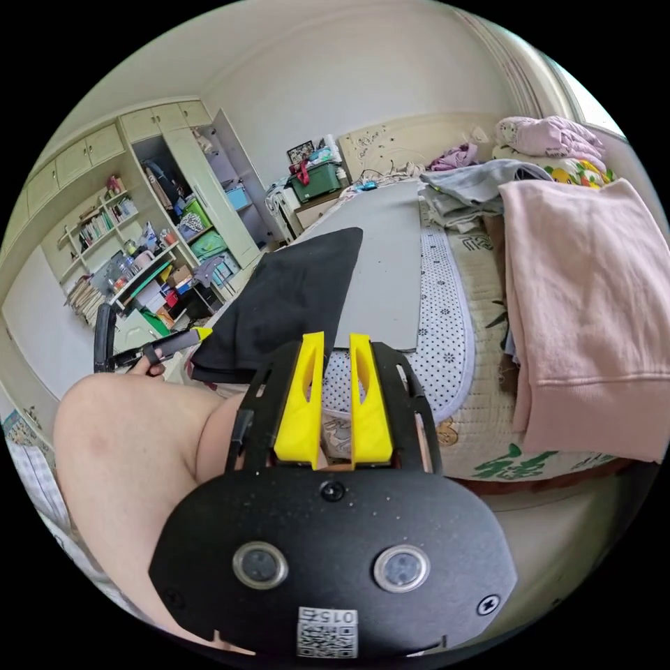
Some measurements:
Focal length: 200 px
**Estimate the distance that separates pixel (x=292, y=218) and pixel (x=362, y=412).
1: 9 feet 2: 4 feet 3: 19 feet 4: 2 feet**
1: 9 feet

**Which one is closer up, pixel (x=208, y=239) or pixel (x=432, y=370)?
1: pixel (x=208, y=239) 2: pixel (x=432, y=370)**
2: pixel (x=432, y=370)

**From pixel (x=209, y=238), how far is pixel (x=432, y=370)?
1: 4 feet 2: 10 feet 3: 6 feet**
2: 10 feet

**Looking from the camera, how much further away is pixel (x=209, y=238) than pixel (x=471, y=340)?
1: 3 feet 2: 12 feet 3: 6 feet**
3: 6 feet

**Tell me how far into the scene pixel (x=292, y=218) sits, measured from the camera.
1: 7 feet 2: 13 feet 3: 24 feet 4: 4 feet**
1: 7 feet

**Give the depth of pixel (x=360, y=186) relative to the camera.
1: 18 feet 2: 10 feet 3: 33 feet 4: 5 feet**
4: 5 feet

